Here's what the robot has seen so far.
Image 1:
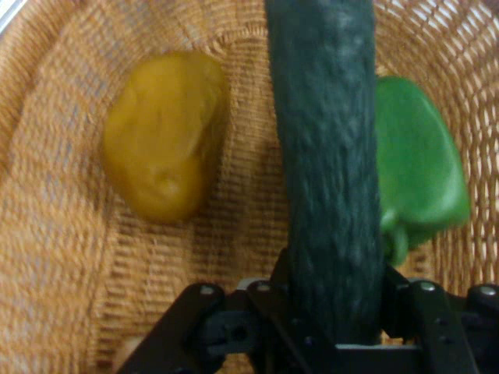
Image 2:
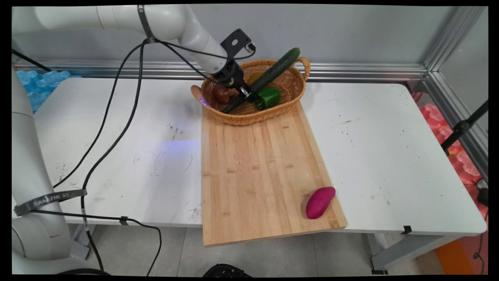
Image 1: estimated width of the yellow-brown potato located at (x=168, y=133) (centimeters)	6
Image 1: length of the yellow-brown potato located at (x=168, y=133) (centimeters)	8
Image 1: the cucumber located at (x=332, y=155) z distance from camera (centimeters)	14
